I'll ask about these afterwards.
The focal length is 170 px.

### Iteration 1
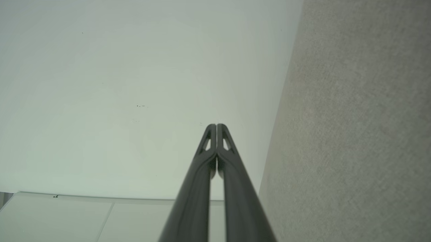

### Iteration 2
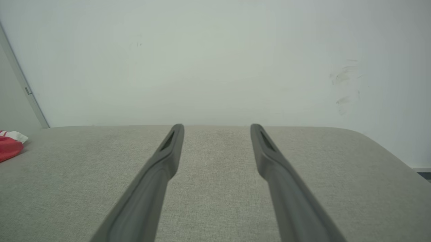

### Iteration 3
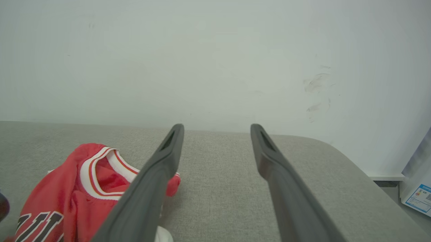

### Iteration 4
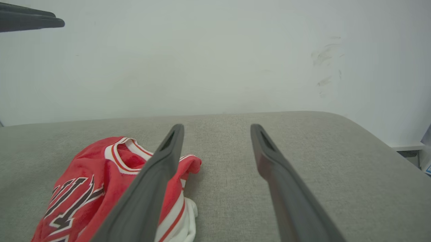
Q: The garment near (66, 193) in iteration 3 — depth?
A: Close to 17.9 centimetres.
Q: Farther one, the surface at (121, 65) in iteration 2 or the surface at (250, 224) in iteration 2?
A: The surface at (121, 65) in iteration 2, by depth.
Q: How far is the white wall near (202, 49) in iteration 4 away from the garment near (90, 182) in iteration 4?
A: Approximately 47.8 centimetres.
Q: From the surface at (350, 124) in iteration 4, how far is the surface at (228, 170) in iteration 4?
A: Roughly 33.3 centimetres in a straight line.
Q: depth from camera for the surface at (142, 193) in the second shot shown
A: About 6.5 centimetres from the camera.
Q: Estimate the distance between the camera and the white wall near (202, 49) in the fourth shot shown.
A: Roughly 53.7 centimetres.
